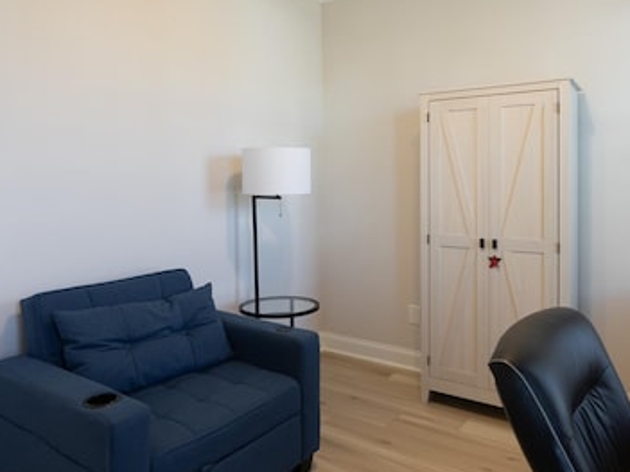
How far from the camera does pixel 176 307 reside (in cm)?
237

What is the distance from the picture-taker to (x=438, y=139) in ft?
9.33

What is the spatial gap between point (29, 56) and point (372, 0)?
232 cm

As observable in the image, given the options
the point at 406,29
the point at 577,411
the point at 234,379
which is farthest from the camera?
the point at 406,29

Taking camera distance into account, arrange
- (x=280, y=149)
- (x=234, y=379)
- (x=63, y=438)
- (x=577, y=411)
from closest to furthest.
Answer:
1. (x=577, y=411)
2. (x=63, y=438)
3. (x=234, y=379)
4. (x=280, y=149)

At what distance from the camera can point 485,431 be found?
2.68 metres

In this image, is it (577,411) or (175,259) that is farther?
(175,259)

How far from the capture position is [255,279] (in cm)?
298

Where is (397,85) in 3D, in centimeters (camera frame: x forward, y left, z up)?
(339, -60, 108)

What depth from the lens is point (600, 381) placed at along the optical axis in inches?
48.8

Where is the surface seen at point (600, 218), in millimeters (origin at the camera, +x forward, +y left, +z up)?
(2712, -1631, 109)

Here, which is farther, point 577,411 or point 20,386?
point 20,386

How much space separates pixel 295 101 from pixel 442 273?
1.64 metres

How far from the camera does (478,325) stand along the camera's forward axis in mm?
2830

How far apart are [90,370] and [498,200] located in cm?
216

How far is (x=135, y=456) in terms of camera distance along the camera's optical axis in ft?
5.07

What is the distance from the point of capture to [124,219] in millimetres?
2518

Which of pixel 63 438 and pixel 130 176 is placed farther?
pixel 130 176

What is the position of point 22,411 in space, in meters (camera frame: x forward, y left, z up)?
(1.82, 1.03, -0.61)

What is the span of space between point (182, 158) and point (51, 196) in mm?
749

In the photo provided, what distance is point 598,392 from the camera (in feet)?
4.00

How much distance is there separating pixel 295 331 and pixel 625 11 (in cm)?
248

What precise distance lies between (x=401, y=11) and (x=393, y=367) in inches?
99.8
